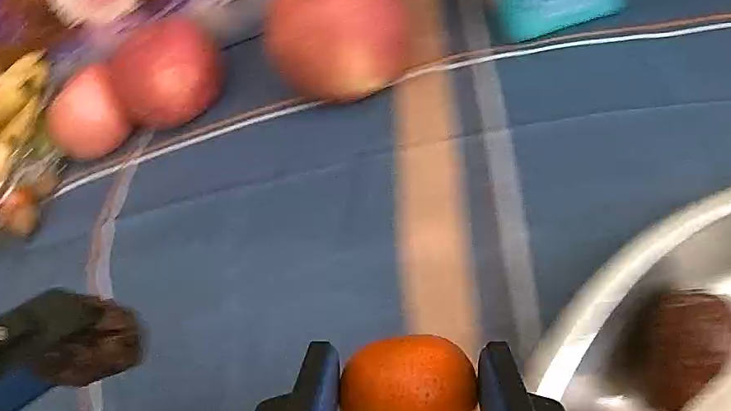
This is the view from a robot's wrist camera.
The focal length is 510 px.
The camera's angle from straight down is 36 degrees.
